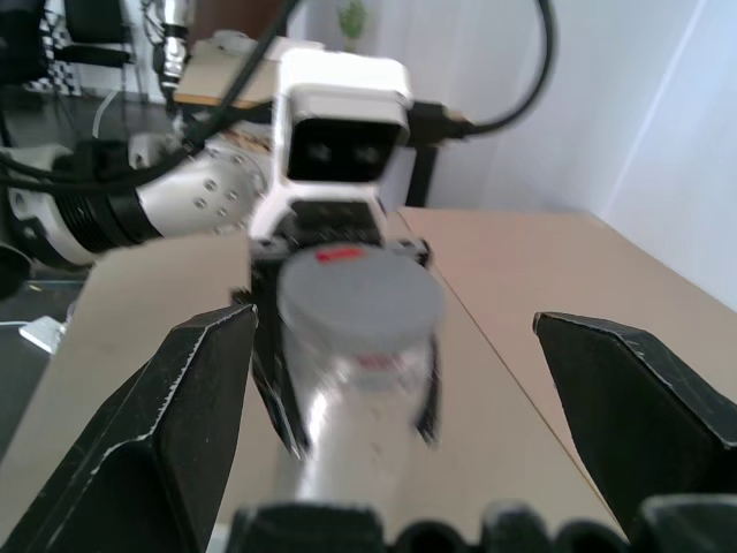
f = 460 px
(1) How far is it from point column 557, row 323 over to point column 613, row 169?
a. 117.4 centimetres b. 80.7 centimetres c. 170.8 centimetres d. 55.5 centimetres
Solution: b
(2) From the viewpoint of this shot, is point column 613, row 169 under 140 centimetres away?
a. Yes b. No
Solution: a
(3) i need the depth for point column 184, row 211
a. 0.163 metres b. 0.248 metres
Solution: b
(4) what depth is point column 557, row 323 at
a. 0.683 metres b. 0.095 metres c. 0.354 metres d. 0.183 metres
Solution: b
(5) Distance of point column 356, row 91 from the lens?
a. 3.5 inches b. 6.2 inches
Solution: b
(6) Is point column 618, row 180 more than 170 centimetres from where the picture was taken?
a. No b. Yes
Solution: a
